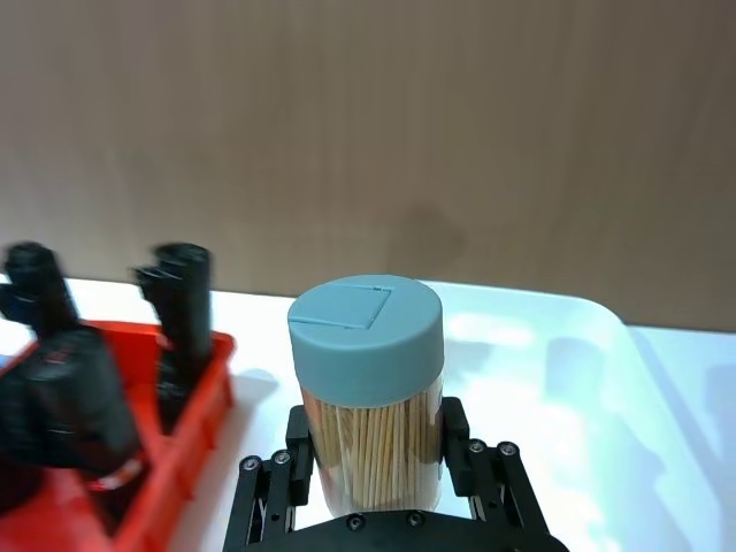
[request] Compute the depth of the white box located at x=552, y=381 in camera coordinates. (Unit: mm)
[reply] 429mm
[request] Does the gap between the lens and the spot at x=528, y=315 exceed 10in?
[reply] yep
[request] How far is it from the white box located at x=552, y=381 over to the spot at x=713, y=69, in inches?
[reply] 12.4in
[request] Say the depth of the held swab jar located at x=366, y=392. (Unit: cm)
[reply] 11.6cm
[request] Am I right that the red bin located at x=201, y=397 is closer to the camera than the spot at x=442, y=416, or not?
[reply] nope
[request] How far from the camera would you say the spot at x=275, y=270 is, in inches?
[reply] 22.4in
